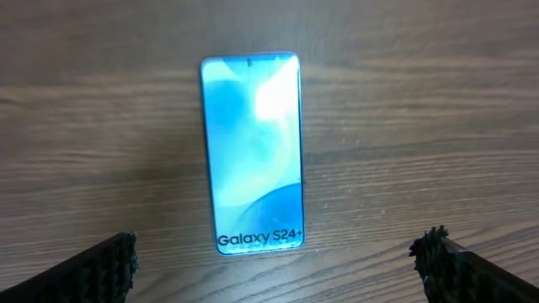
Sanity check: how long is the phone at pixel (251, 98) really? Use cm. About 16 cm
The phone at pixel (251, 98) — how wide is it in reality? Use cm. About 7 cm
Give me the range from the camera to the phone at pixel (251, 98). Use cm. About 21 cm
